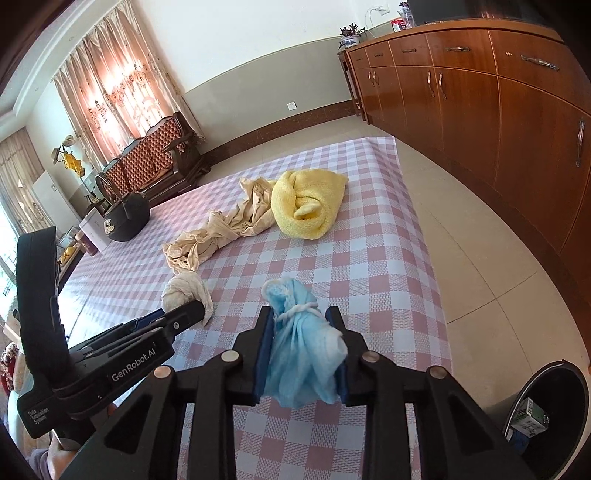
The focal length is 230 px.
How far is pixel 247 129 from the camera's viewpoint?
2265 millimetres

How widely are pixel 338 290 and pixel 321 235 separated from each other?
0.05 meters

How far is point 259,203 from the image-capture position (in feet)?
0.77

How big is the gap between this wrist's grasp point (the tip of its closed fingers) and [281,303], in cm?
2.1

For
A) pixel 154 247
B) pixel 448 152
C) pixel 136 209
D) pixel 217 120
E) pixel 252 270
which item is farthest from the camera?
pixel 217 120

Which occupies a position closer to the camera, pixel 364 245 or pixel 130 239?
pixel 364 245

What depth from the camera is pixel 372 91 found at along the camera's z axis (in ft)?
4.46

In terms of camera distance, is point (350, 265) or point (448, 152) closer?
point (350, 265)

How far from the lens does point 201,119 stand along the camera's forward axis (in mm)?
2098

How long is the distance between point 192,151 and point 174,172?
47.6 cm

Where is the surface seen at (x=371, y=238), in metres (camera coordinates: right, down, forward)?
(0.062, -0.013, 0.185)

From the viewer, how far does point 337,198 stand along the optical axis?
21.4 centimetres

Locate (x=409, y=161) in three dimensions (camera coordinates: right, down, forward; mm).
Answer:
(646, -536, 1122)

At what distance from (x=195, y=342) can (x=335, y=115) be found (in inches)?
104.88

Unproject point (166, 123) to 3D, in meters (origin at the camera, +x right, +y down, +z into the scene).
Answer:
(-1.462, -1.459, 1.911)

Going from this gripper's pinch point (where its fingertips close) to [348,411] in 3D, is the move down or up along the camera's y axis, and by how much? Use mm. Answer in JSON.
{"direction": "down", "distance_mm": 50}

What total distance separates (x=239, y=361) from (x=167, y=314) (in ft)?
0.34

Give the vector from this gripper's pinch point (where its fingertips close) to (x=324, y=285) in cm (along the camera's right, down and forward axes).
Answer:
(1.9, -1.3, 4.1)

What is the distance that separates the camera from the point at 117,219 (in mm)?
403

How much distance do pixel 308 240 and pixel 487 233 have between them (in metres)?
0.81

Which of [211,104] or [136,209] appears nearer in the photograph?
[136,209]

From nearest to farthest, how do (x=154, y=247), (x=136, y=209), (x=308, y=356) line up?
(x=308, y=356), (x=154, y=247), (x=136, y=209)

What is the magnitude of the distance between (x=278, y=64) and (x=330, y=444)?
2687mm

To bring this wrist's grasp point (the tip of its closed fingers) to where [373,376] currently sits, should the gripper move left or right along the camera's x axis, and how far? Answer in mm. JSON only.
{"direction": "right", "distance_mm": 26}

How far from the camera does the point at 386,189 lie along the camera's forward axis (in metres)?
0.23

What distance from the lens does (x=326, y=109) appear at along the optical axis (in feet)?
7.05

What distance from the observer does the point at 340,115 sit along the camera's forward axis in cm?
220.1
